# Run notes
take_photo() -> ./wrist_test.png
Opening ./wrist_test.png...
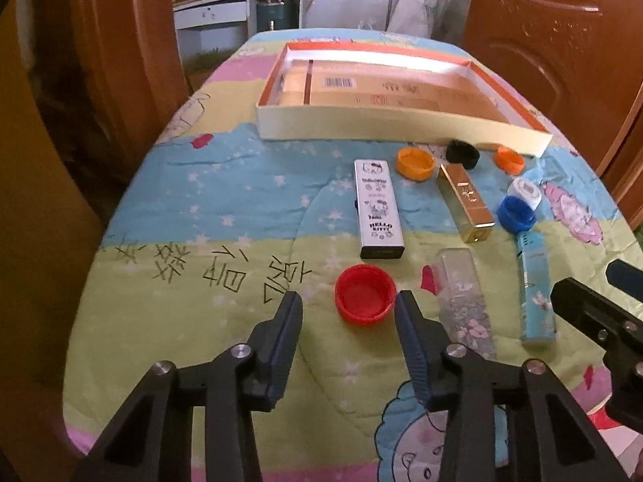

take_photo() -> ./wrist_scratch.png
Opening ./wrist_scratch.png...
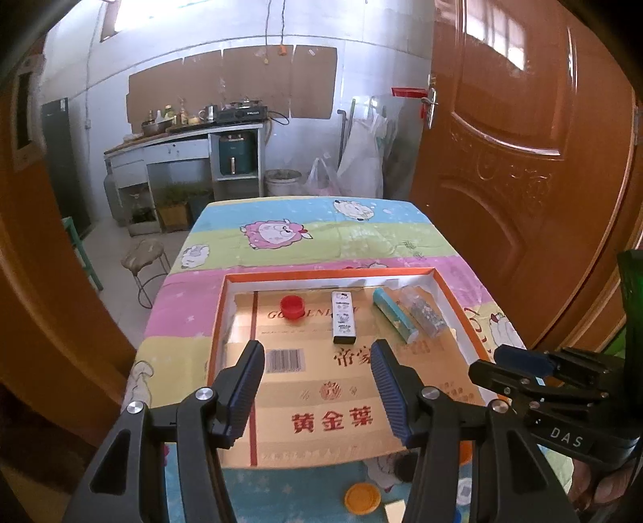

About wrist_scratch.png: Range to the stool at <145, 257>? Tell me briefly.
It's roughly 98 cm from the lens.
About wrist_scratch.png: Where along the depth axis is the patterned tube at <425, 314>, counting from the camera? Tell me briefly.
Its depth is about 29 cm.
